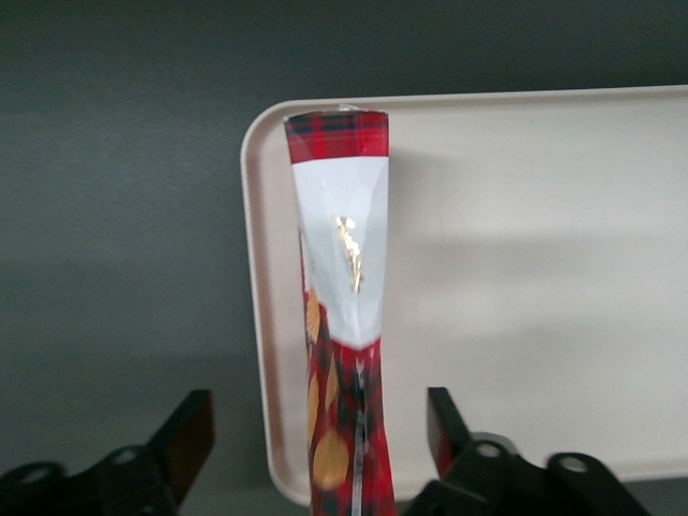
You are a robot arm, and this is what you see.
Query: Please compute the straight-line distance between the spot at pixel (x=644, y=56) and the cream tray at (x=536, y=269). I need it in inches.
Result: 5.7 inches
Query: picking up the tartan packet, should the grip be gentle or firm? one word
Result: Gentle
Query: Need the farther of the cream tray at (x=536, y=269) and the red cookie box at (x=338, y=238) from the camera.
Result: the cream tray
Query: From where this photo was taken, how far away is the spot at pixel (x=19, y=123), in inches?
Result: 9.7 inches
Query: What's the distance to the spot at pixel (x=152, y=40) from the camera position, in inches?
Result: 9.5 inches
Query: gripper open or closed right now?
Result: open, jaws apart
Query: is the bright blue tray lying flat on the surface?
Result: The tray is lying flat, but it's cream or off-white, not bright blue.
